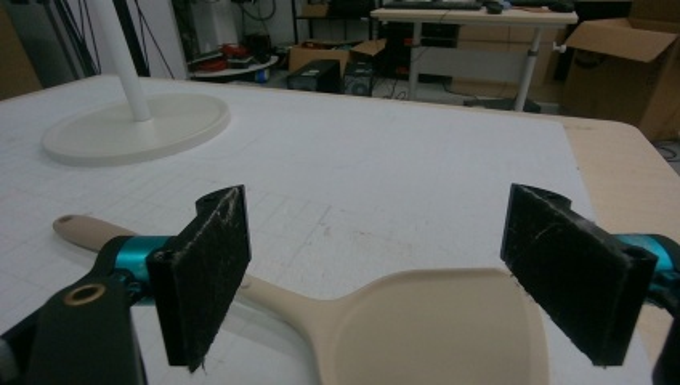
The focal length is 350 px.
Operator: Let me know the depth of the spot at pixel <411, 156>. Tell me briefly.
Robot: Estimated at 0.346 metres.
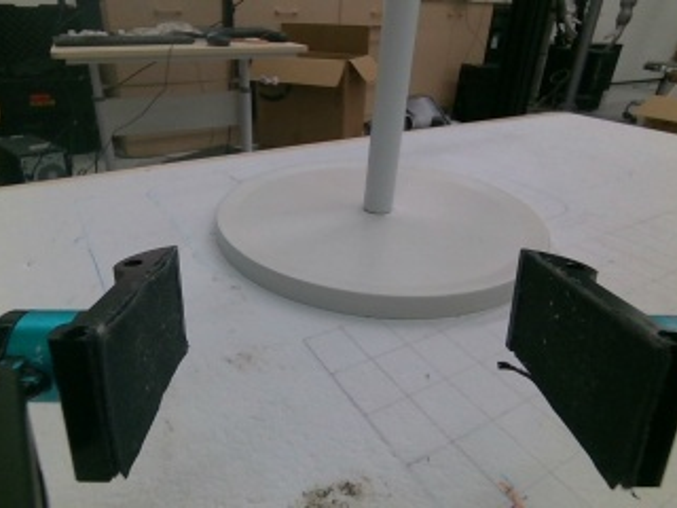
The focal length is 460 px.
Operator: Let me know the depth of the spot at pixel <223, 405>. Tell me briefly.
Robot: Estimated at 0.165 metres.
